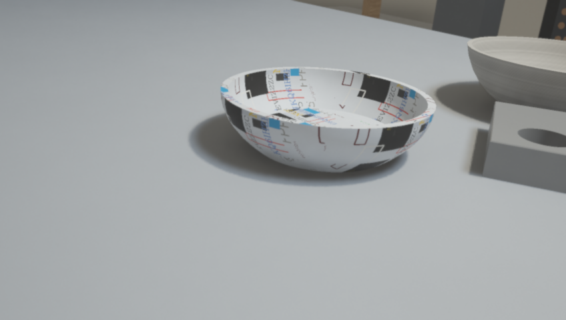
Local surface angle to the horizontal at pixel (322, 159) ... 51 degrees
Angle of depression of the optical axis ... 23 degrees
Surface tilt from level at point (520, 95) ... 53 degrees
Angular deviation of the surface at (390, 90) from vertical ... 11 degrees
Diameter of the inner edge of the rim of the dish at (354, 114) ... 10 cm
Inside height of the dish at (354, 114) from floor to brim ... 2 cm
